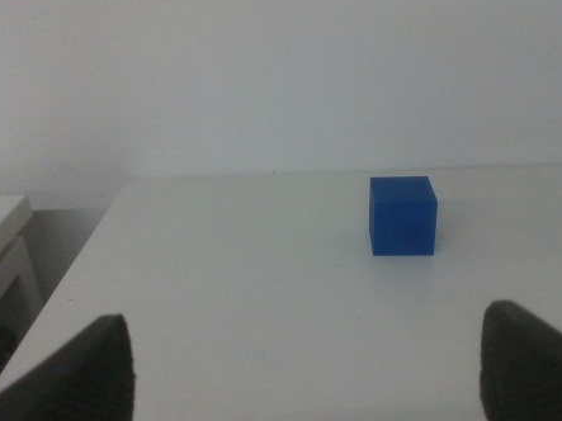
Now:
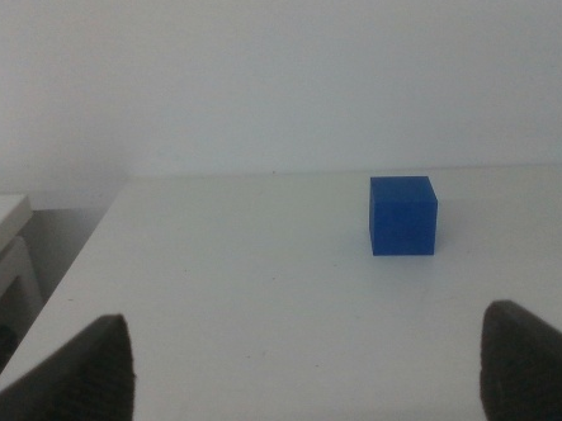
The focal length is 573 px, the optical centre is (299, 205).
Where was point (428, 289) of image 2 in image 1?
[428, 289]
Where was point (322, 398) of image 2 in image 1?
[322, 398]
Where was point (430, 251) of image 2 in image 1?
[430, 251]
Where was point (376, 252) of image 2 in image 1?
[376, 253]
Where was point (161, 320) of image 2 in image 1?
[161, 320]
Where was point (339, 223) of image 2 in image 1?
[339, 224]
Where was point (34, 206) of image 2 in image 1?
[34, 206]
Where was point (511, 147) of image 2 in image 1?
[511, 148]
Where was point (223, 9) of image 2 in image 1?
[223, 9]
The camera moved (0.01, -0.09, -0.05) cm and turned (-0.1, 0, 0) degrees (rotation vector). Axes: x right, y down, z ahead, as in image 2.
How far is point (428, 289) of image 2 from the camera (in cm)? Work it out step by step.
Match in image 1: (428, 289)
Lens distortion: small
Without the rotation = (428, 289) rotated by (0.1, 0, 0) degrees = (428, 288)
Disparity in y = 288 - 289 = -1 px, too small to triangulate
Depth by eye: about 43.8 cm
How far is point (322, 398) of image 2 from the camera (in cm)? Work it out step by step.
Match in image 1: (322, 398)
Lens distortion: small
Without the rotation = (322, 398) rotated by (0.1, 0, 0) degrees = (322, 397)
Disparity in y = 397 - 398 = -1 px, too small to triangulate
Depth by eye: about 34.6 cm
